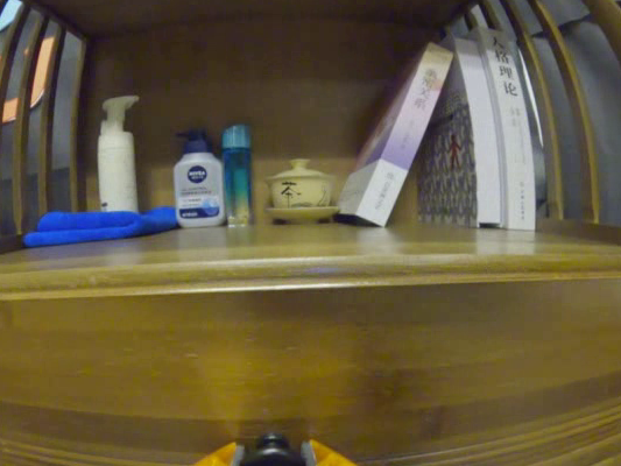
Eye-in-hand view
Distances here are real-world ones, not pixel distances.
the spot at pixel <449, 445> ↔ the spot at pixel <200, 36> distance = 60.1 cm.
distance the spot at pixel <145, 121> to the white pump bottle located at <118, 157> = 10.7 cm.
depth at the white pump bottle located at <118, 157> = 39.8 cm.
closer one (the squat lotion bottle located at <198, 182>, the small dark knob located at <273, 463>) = The small dark knob.
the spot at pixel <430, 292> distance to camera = 14.6 cm.
